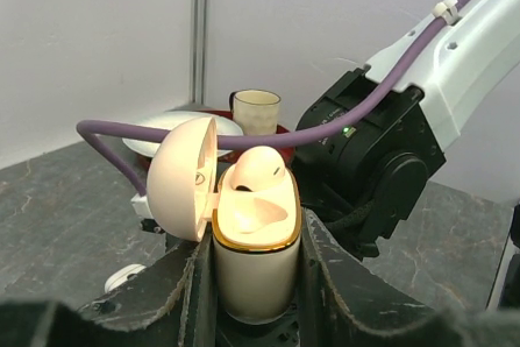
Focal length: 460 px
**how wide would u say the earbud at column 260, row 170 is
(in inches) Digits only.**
0.6

